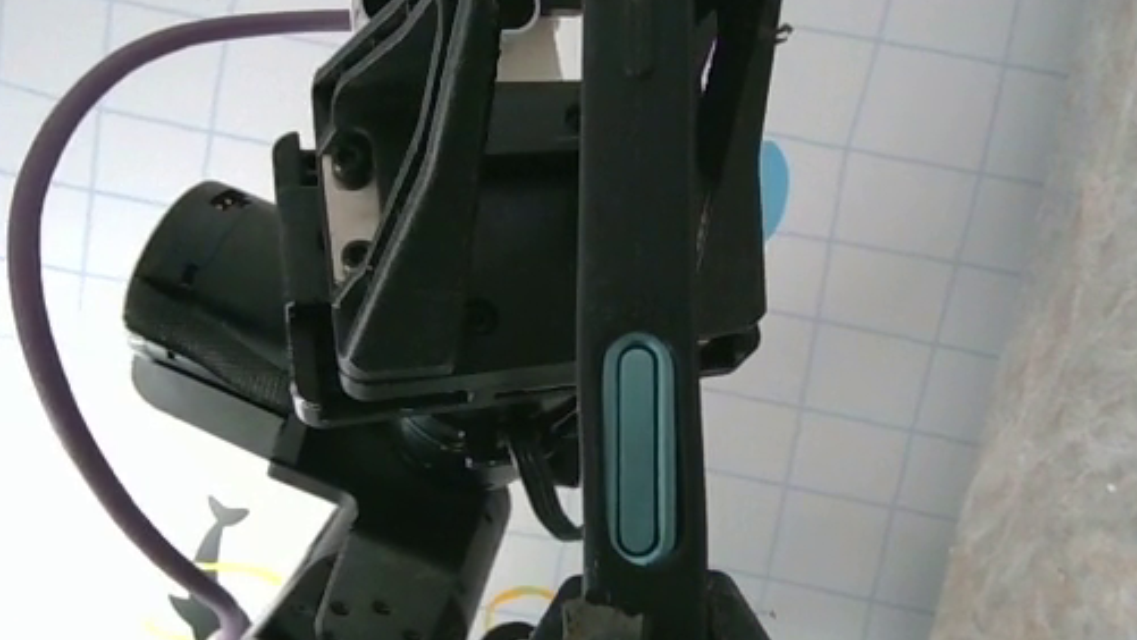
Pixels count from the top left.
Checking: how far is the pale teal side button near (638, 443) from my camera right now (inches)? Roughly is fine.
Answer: approx. 3 inches
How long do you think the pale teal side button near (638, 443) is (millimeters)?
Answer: approx. 19 millimeters
